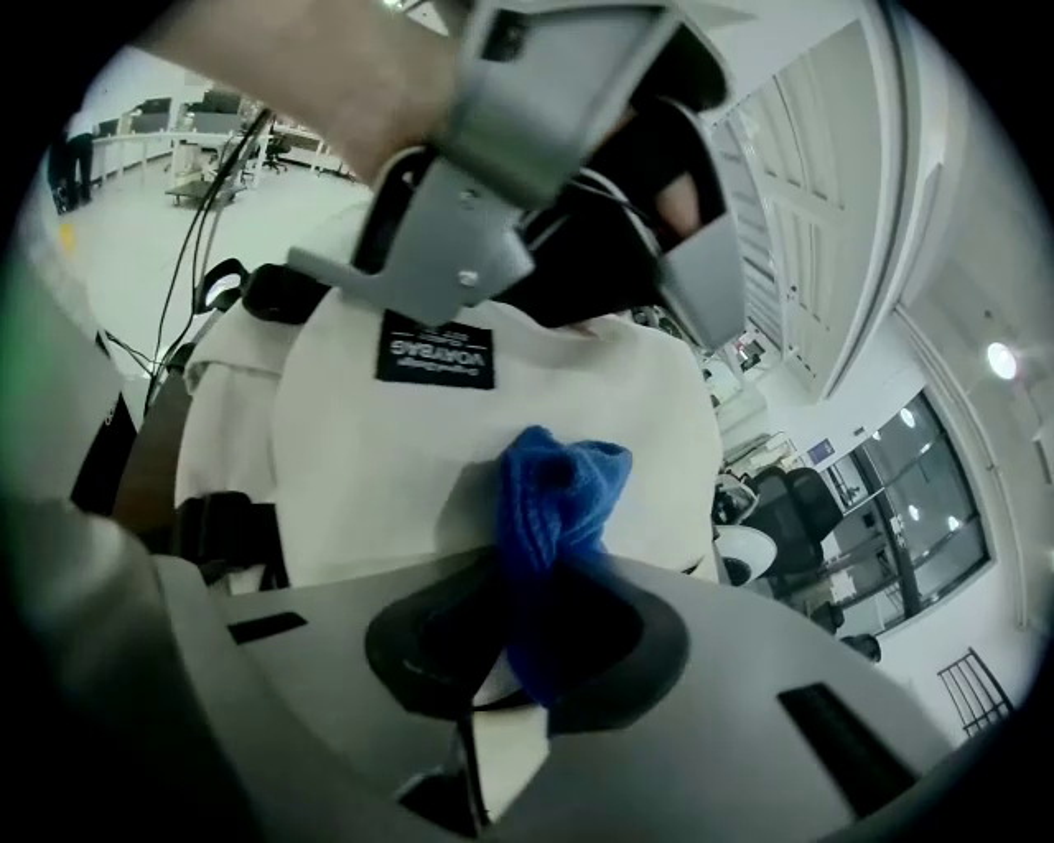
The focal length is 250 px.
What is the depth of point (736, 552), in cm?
58.4
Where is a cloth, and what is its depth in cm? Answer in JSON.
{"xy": [557, 496], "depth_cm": 7.5}
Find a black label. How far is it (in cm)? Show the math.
Position in the image: (433, 351)
Edge pixels: (380, 345), (494, 364)
Span in pixels = sqrt((494 - 380)**2 + (364 - 345)**2) = 116 px
Physical span ~ 4.4 cm
Distance from the camera = focal length * physical span / span in pixels = 250 * 4.4 / 116 = 9.5 cm
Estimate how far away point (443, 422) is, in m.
0.09
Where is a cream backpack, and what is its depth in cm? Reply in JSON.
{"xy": [494, 430], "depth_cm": 9.2}
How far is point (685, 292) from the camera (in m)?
0.09
